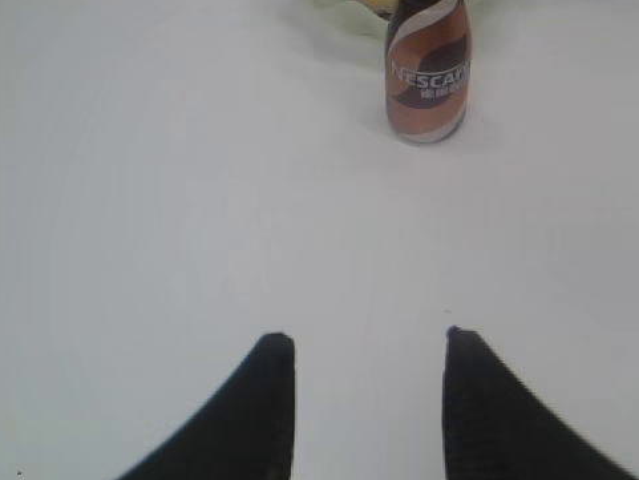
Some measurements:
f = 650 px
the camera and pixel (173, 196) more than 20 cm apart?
Yep
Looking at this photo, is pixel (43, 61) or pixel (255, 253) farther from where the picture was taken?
pixel (43, 61)
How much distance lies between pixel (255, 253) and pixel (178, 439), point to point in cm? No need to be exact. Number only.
34
